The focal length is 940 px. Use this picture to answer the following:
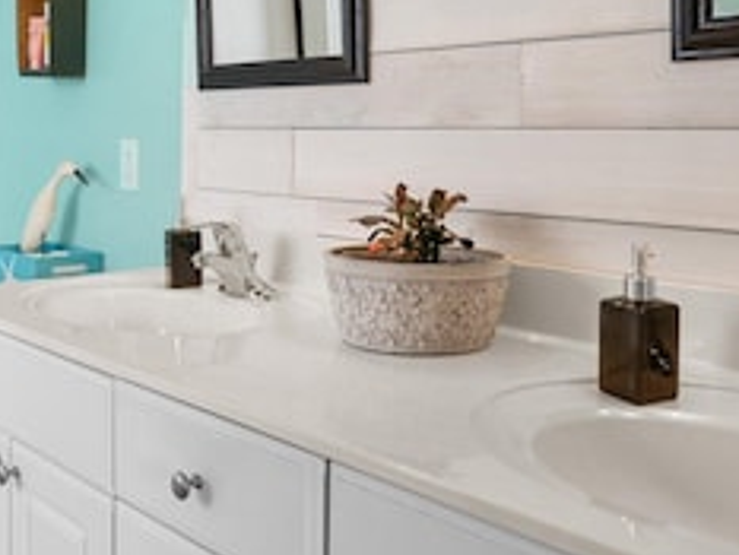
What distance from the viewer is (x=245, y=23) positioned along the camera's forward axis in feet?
5.75

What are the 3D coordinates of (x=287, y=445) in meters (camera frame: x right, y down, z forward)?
(-0.09, 0.17, 0.98)

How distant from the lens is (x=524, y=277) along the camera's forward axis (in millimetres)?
1369

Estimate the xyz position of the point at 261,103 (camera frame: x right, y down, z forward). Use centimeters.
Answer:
(-21, -34, 176)

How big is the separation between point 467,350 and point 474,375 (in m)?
0.10

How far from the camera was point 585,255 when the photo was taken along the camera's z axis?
1330 millimetres

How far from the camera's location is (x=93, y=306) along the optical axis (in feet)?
5.52

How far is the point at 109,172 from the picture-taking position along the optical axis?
2165 millimetres

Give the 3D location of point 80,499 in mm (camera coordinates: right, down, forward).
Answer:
(-406, 302, 1314)

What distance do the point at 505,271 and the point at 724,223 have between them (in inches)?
10.6

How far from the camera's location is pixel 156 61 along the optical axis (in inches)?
78.9

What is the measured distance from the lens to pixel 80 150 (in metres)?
2.25

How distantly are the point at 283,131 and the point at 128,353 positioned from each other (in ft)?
2.08

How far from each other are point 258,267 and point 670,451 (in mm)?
933

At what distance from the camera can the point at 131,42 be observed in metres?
2.06

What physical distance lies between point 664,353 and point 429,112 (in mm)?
582

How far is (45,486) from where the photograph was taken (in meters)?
1.39

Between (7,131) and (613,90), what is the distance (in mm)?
1881
